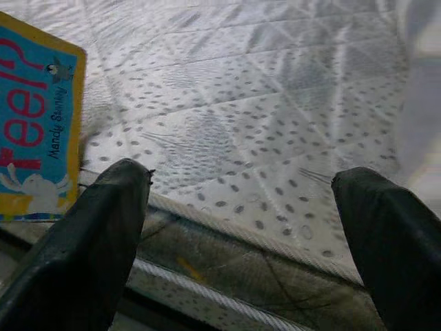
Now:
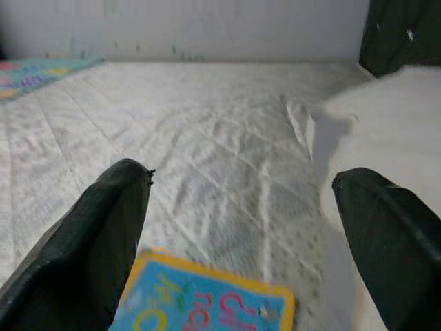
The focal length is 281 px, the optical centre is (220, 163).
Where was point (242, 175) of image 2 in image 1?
[318, 34]
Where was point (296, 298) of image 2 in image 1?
[365, 132]
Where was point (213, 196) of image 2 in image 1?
[287, 46]
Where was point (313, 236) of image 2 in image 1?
[388, 92]
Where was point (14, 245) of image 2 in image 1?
[98, 51]
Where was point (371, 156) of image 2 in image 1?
out of view
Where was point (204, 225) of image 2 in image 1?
[277, 65]
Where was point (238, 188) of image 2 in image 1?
[312, 44]
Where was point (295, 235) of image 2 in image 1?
[369, 88]
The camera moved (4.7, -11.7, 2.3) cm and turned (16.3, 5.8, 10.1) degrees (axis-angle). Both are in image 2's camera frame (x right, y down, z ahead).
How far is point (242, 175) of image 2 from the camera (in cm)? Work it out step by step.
Same point in image 1: (318, 34)
Lens distortion: small
Without the rotation = (318, 34) rotated by (-16.3, -5.8, -10.1) degrees = (265, 113)
Parallax in y = 113 − 175 = -62 px
Pixels from centre = 113 − 163 = -50 px
Depth = (focal length × move down − pixels from centre × move ahead) / parallax = (281 × (-11.7) − (-50) × 2.3) / (-62) = (-3287.7 − (-115)) / (-62) = -3172.7 / (-62) = 51.2 cm
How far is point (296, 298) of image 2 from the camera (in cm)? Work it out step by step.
Same point in image 1: (365, 132)
Lens distortion: small
Without the rotation = (365, 132) rotated by (-16.3, -5.8, -10.1) degrees = (330, 190)
Parallax in y = 190 − 298 = -108 px
Pixels from centre = 190 − 163 = 27 px
Depth = (focal length × move down − pixels from centre × move ahead) / parallax = (281 × (-11.7) − 27 × 2.3) / (-108) = (-3287.7 − 62.1) / (-108) = -3349.8 / (-108) = 31.0 cm
